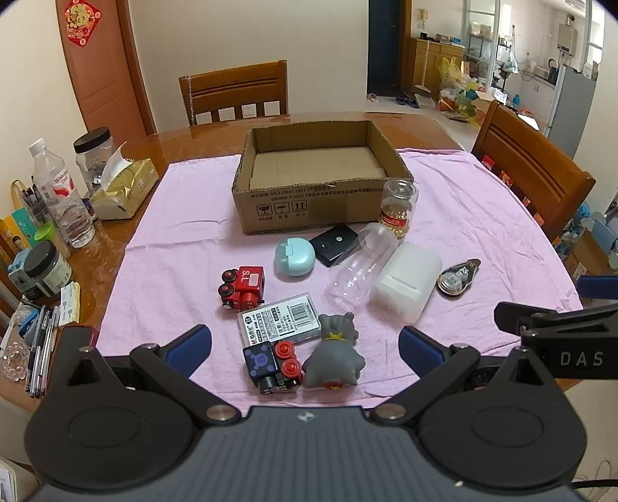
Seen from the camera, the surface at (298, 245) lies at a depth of 15 in.
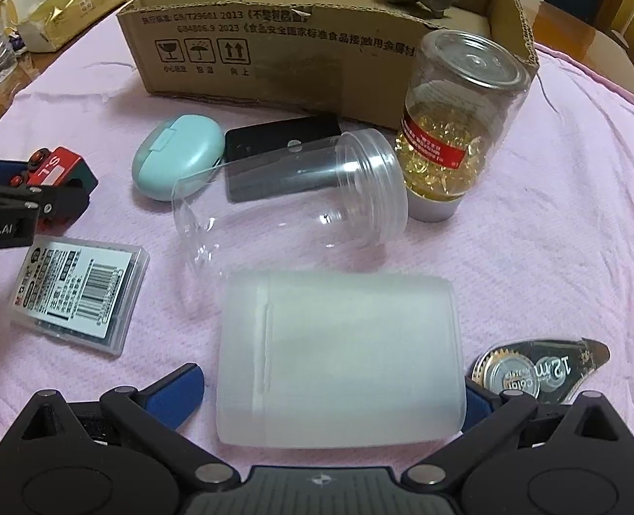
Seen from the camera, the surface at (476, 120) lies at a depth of 5 in.
